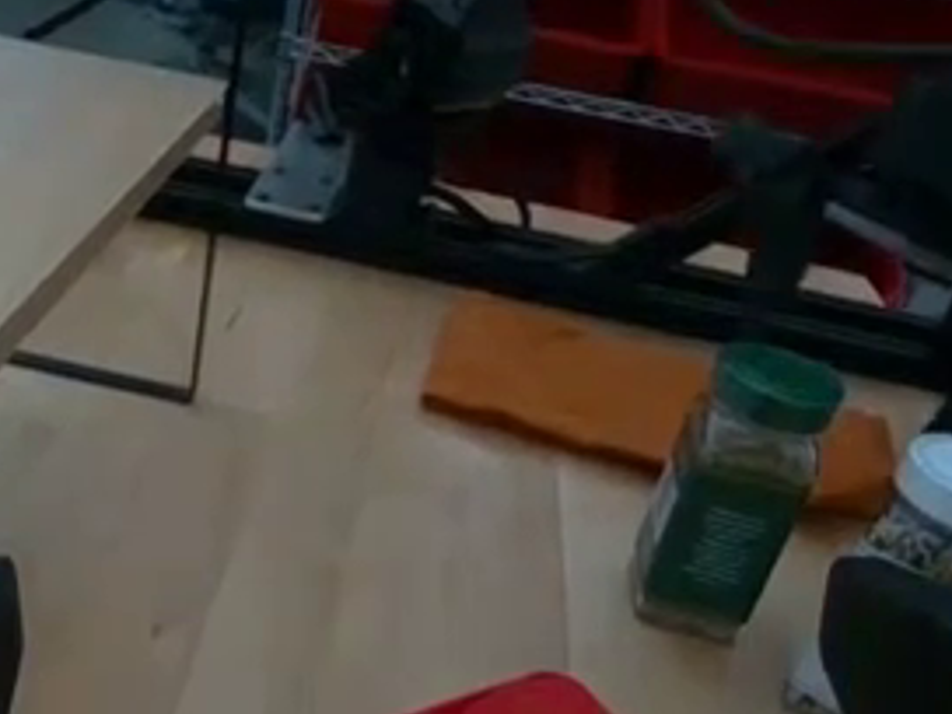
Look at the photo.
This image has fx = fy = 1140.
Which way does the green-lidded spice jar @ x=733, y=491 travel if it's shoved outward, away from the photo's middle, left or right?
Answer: right
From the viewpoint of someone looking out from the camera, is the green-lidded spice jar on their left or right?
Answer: right
